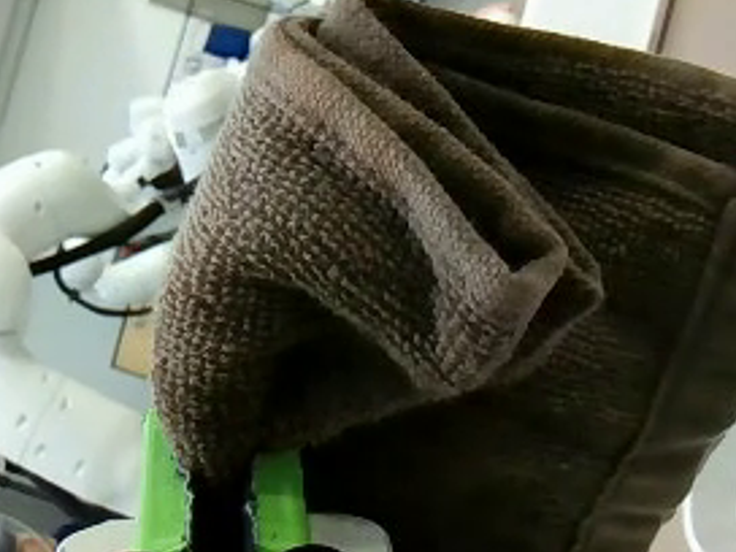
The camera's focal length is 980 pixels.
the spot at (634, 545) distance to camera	160 mm
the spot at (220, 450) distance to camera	120 mm
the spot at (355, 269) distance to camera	114 mm
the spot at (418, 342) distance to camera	115 mm
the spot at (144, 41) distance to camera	5741 mm
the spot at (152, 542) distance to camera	111 mm
